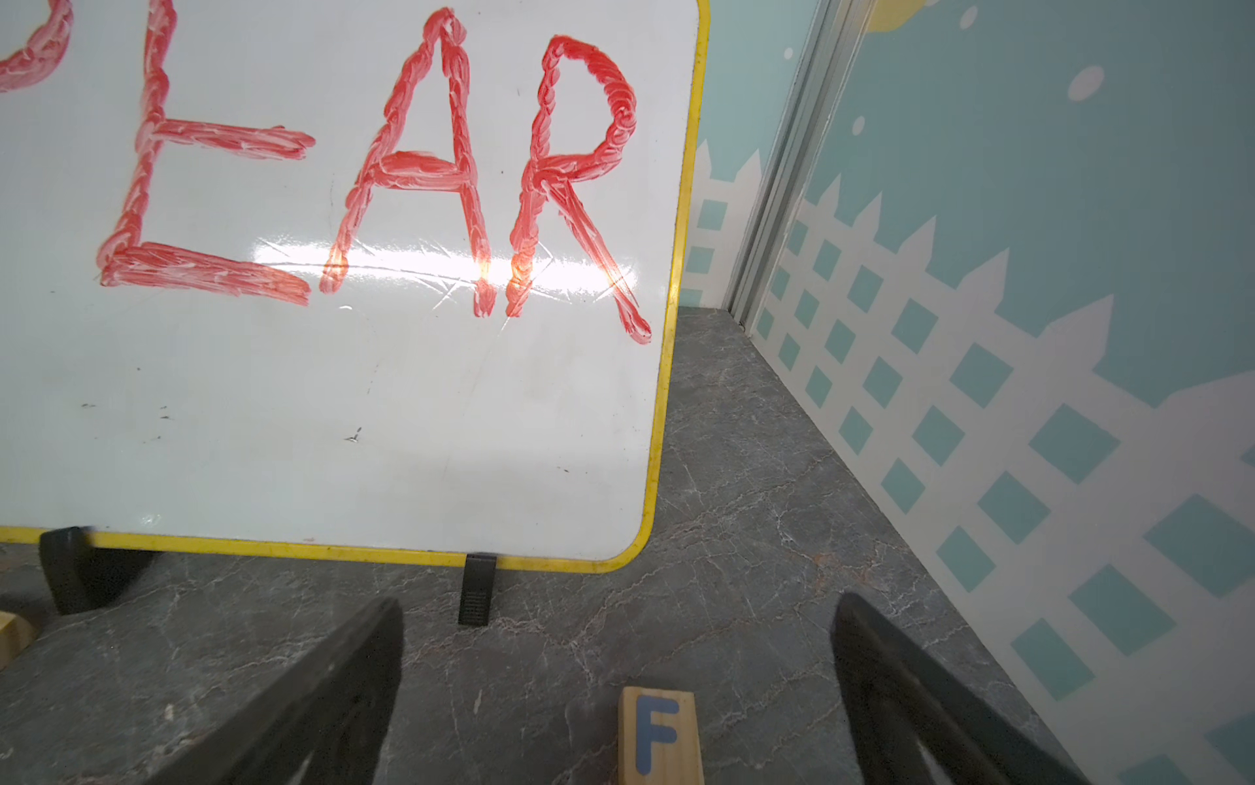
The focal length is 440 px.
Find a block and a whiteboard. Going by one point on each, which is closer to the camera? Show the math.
Block: at (659, 750), depth ≈ 16.5 cm
Whiteboard: at (259, 399), depth ≈ 19.3 cm
Depths: 16.5 < 19.3
Closer: block
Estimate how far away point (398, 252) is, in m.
0.203
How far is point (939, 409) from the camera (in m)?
0.308
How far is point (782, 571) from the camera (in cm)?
25.3
